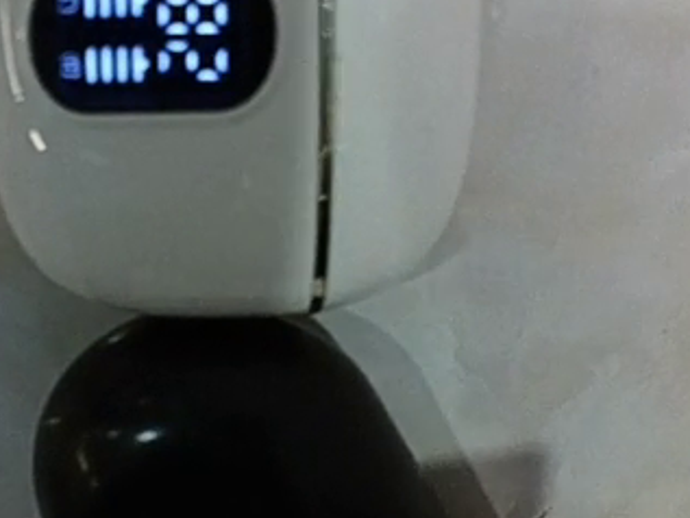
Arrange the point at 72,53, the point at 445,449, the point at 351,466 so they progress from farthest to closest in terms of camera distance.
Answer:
the point at 445,449, the point at 351,466, the point at 72,53

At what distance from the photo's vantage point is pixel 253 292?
0.06 meters

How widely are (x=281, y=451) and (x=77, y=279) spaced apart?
2.5 centimetres

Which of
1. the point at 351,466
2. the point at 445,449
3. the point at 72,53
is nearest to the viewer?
the point at 72,53

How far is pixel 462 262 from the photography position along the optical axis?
9.0 centimetres

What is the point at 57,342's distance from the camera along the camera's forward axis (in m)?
0.08

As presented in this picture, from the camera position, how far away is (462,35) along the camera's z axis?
0.06 metres

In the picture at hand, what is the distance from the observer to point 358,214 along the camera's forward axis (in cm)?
6.2

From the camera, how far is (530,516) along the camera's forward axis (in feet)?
0.35

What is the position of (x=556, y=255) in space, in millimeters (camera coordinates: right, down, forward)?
(27, 0, 92)

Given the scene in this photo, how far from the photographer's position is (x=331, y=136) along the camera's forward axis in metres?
0.06

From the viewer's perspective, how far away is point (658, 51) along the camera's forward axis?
86 mm

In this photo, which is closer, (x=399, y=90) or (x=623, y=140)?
(x=399, y=90)

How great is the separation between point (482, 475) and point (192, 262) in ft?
0.20

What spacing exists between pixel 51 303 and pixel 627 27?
7.7cm

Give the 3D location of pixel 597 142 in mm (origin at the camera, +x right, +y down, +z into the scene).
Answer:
(32, -14, 88)

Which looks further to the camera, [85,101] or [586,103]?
[586,103]

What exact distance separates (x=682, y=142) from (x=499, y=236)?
0.03m

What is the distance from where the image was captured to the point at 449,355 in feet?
0.31

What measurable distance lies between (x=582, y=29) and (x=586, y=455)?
61 mm

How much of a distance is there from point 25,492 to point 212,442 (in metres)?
0.04

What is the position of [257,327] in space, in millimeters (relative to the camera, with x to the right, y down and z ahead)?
(-8, 7, 72)
